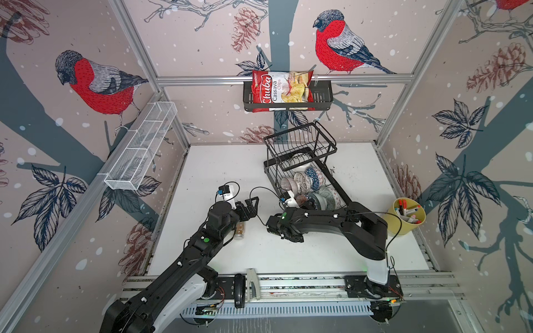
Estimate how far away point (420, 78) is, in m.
0.925
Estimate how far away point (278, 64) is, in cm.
92.9
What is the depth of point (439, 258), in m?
0.836
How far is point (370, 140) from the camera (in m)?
1.281
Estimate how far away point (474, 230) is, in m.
0.683
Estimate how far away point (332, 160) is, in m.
1.148
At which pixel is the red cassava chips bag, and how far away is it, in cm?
(268, 86), 88.9 cm
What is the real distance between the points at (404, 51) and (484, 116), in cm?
42.1
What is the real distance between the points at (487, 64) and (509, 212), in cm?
44.5
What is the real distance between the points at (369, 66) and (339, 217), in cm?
75.8
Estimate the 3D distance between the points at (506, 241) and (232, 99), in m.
1.127
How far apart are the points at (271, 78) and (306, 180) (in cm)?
47.6
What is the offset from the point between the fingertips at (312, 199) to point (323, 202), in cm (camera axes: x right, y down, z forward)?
5.8, 2.1, 4.1
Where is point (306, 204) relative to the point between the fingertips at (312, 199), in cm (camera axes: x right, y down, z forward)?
-4.1, -0.1, -9.3
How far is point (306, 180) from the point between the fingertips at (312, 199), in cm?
11.2
